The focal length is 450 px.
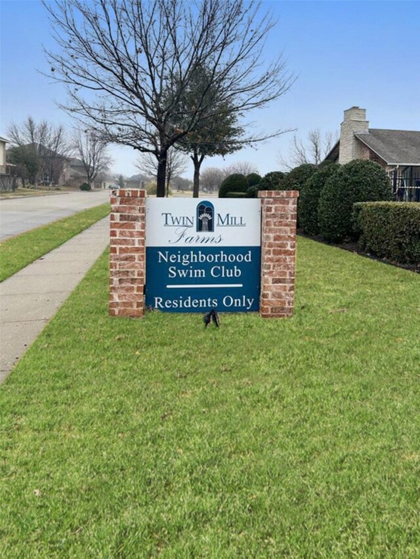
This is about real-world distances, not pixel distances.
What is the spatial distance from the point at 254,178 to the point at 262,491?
23.6m

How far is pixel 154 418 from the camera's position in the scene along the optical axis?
2.75m

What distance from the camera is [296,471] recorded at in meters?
2.23

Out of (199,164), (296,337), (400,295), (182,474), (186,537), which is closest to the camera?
(186,537)

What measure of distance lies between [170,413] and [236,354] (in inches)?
47.2

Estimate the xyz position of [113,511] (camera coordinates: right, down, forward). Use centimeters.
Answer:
(-42, 101, 194)

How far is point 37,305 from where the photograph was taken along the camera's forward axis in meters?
5.46

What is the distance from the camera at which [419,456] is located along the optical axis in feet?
7.79

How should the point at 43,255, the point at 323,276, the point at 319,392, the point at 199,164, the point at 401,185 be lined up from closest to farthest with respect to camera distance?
the point at 319,392 < the point at 323,276 < the point at 43,255 < the point at 401,185 < the point at 199,164

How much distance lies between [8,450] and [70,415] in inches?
17.2

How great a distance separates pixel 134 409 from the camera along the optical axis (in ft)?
9.34

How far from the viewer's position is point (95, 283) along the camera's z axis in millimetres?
6621

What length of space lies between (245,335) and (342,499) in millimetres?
2426

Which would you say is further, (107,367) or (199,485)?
(107,367)

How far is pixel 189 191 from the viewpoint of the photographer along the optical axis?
77438 mm

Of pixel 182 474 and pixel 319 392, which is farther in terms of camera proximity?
pixel 319 392

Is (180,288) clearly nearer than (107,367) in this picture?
No

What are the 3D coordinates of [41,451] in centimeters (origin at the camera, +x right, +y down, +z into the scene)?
(-89, 92, 237)

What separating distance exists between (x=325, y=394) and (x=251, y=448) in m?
0.87

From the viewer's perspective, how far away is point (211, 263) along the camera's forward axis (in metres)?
4.86

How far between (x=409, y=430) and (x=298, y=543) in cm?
118

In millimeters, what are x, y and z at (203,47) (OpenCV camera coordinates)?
(-120, -4467, 8578)

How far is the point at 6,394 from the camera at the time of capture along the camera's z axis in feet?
9.83
